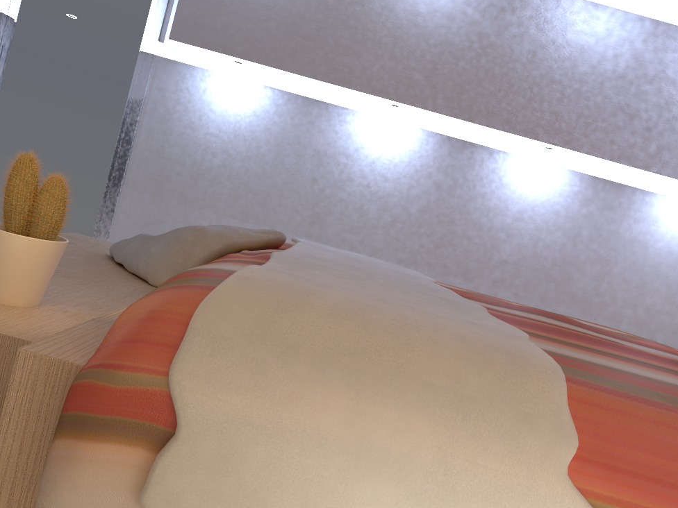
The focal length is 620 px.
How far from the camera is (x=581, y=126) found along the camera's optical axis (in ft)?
11.6

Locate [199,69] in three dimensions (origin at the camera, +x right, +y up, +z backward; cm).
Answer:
(-84, 112, -371)

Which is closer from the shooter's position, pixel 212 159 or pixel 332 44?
pixel 332 44

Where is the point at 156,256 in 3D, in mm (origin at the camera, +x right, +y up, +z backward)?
(-517, -7, -1742)

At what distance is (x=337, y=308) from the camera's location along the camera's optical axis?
805 mm

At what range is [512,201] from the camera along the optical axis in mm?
3777

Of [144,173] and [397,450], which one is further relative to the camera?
[144,173]

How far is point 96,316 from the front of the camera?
3.93ft

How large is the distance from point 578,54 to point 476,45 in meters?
0.58

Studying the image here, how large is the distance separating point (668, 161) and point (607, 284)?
801 millimetres

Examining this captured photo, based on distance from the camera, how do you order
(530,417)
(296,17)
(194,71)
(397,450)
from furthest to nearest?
(194,71) → (296,17) → (530,417) → (397,450)

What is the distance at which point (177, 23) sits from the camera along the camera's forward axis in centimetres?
348

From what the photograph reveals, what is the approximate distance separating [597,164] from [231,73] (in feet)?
7.47

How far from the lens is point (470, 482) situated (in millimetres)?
684

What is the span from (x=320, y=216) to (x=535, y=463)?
312cm

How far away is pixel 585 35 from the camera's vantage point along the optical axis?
3516 mm

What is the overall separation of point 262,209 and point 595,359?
2.87m

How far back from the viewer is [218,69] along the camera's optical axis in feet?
12.2

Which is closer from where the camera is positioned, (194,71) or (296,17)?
(296,17)

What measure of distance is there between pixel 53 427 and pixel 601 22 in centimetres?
366

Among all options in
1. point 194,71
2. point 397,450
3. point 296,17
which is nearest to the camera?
point 397,450

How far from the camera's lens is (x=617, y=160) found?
355 cm

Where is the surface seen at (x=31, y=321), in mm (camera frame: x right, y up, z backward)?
(-521, -115, -1038)
